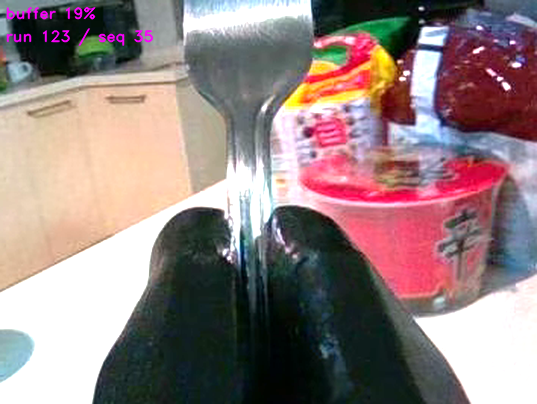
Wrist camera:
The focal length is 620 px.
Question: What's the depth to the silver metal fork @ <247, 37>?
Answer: 4.5 inches.

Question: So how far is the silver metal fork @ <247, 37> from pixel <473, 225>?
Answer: 11.8 inches.

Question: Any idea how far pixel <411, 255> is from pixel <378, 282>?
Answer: 12.3 inches.

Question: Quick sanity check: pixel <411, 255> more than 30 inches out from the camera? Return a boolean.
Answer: False

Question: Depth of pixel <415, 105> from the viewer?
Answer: 18.5 inches.

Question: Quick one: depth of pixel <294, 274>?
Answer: 3.1 inches.

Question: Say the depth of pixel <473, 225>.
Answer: 15.0 inches.

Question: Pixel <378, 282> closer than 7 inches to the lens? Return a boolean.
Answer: True

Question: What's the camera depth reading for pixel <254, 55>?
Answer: 4.4 inches.

